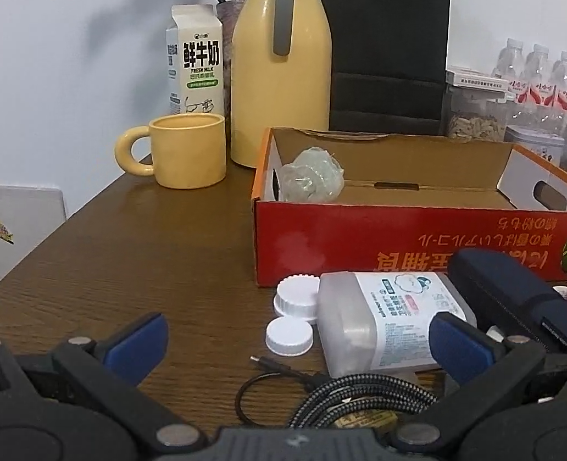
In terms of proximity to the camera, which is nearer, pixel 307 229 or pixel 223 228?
pixel 307 229

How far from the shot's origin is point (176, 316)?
274mm

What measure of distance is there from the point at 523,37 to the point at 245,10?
54.6 centimetres

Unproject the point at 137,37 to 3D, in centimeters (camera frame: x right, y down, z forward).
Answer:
(-29.7, -38.4, 72.4)

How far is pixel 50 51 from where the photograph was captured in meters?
0.750

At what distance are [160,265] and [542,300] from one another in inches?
11.18

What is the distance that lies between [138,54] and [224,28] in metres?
0.255

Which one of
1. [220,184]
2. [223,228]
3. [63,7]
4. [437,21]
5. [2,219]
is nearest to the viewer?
[223,228]

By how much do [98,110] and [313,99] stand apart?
0.532 metres

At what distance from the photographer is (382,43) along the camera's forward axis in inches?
23.19

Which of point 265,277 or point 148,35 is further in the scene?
point 148,35

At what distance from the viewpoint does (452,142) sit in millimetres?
473

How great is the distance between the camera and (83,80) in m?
0.774

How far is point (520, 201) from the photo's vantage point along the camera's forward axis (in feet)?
1.457

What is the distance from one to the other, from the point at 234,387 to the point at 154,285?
121mm

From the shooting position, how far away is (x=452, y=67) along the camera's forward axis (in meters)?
0.647

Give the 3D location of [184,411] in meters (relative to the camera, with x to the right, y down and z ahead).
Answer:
(-0.053, 0.098, 0.201)

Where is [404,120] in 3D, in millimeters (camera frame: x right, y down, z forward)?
(196, -178, 631)

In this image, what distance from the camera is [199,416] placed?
0.655ft

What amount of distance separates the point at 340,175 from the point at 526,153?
0.248 meters

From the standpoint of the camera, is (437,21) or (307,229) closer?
(307,229)

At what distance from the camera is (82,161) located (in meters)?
0.860

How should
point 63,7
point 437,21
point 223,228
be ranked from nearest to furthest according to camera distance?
point 223,228 < point 437,21 < point 63,7
